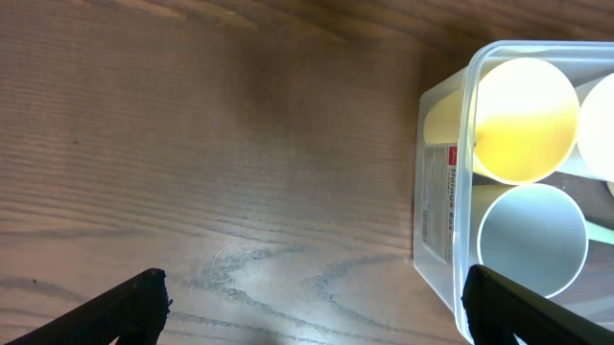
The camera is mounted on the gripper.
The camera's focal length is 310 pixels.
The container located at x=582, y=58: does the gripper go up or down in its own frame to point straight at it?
up
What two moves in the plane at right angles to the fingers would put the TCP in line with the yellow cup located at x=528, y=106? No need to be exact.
0.15 metres to the right, then 0.02 metres up
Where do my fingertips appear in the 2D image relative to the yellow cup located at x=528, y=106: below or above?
below
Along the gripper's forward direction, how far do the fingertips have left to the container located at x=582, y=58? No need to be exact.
0.13 metres
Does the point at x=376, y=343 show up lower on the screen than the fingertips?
yes
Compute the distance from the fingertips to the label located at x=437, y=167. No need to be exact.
0.17 metres
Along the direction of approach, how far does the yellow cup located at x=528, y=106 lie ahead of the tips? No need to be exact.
0.14 metres
